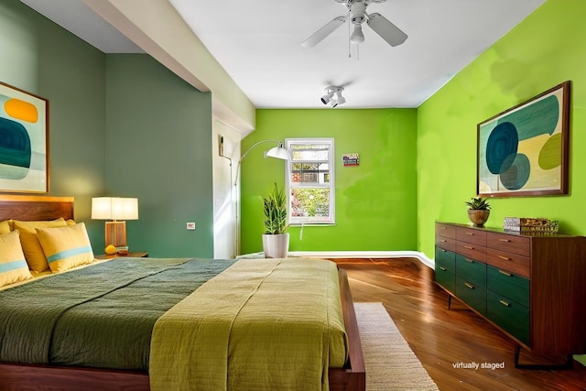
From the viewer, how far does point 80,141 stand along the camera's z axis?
11.7ft

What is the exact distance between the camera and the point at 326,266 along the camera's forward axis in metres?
2.67

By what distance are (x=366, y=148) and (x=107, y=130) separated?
4.11m

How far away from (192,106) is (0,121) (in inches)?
72.4

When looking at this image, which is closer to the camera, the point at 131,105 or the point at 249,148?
the point at 131,105

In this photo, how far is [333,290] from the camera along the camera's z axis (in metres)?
1.98

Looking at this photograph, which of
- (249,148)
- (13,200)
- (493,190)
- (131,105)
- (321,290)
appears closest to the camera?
(321,290)

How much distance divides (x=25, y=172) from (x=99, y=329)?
2.16 m

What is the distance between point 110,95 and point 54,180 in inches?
52.8

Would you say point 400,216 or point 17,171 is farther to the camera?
point 400,216

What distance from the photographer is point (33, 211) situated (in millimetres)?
2828

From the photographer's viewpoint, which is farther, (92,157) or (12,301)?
(92,157)

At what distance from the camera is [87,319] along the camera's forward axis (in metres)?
1.51

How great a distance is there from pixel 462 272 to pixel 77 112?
14.1 feet

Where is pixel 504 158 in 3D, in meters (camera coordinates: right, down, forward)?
(2.08, -0.36, 3.19)

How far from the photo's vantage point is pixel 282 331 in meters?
1.39

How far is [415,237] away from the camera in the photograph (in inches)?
232

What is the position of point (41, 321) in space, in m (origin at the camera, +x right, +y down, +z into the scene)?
(-1.19, 0.60, 1.54)

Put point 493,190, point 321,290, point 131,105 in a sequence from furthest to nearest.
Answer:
point 131,105, point 493,190, point 321,290

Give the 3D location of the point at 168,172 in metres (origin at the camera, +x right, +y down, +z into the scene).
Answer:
(-1.53, -0.28, 3.99)

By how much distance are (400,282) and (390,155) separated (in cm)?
253

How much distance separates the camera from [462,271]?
3.07 m

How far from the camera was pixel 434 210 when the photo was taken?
5.07 metres
